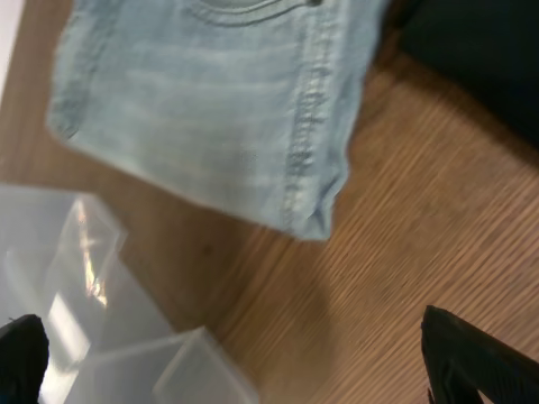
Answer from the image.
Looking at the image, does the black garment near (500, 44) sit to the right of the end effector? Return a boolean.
true
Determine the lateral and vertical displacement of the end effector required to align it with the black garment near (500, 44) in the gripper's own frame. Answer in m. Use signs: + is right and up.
(0.103, 0.068)
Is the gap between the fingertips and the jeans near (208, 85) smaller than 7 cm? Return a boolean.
false
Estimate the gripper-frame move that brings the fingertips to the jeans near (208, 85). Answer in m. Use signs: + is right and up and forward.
(-0.007, 0.044, 0.150)
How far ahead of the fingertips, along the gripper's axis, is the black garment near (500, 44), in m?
0.074
